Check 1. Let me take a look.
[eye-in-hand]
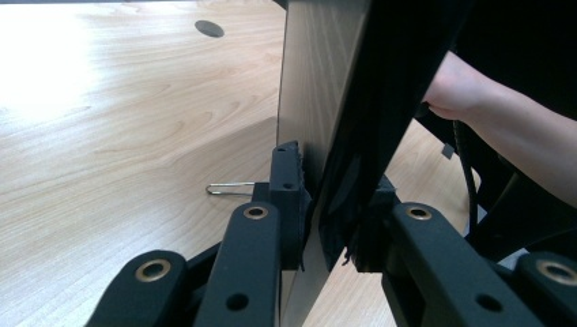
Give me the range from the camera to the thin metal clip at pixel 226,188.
about 31.7 centimeters
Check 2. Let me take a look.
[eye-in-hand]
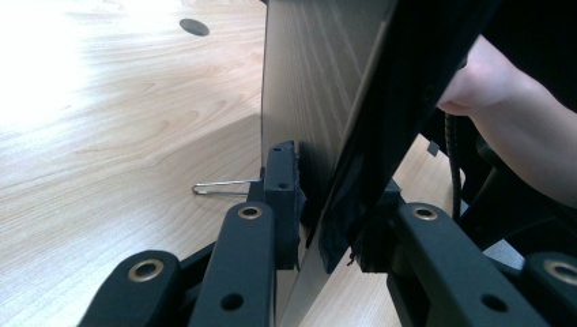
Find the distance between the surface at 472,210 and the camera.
about 48.5 centimeters
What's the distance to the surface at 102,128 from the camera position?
about 30.1 centimeters
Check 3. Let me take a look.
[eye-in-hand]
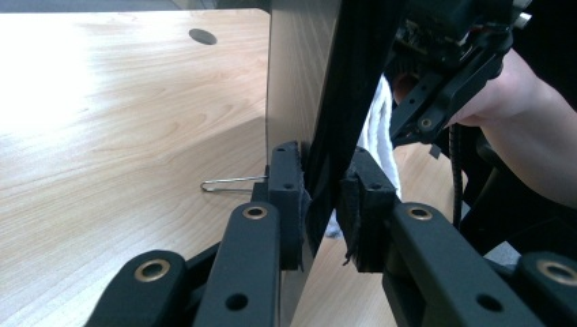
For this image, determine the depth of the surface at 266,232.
about 6.6 centimeters
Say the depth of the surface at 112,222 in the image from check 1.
about 25.0 centimeters
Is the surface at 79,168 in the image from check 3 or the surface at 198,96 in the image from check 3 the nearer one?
the surface at 79,168 in the image from check 3
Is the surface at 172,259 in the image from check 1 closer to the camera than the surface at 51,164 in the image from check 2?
yep
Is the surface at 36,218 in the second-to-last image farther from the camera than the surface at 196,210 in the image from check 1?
nope
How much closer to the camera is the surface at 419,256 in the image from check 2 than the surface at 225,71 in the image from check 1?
37.9 centimeters
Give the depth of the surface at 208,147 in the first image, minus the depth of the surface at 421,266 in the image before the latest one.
28.0 centimeters
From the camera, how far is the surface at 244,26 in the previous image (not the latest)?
about 56.7 centimeters
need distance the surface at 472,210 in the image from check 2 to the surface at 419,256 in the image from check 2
about 50.8 centimeters
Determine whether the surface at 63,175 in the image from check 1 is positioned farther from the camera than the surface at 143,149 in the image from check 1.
nope
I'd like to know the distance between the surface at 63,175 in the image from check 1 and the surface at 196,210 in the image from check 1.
about 11.8 centimeters
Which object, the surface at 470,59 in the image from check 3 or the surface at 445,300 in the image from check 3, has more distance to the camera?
the surface at 470,59 in the image from check 3
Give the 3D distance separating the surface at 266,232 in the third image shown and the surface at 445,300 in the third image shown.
about 3.6 centimeters
